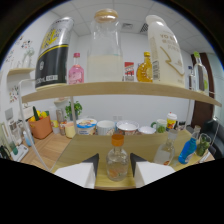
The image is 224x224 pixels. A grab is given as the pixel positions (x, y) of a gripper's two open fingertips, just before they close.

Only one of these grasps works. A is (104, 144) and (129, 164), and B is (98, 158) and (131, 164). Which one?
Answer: A

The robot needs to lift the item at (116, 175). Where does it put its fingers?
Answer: [[103, 153], [131, 154]]

